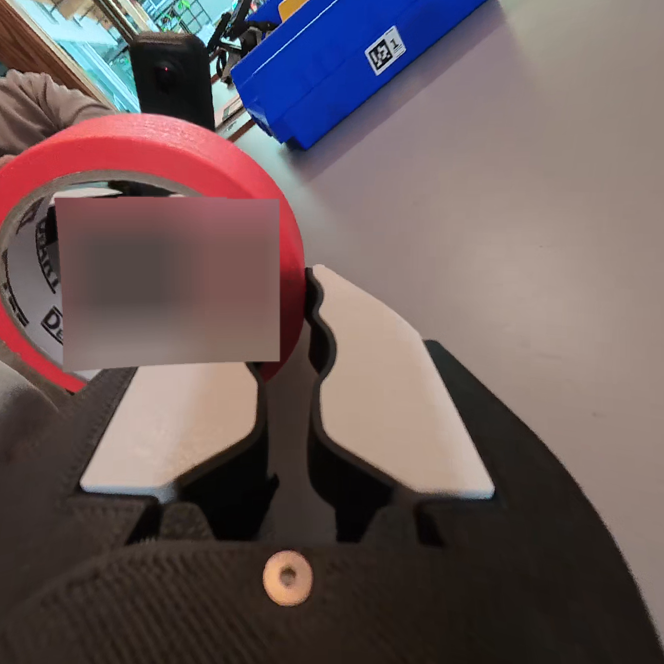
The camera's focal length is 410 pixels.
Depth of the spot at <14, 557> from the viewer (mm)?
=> 54 mm
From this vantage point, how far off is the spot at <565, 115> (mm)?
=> 256 mm
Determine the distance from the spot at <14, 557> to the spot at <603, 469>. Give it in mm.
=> 154 mm
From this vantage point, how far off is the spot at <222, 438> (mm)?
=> 73 mm
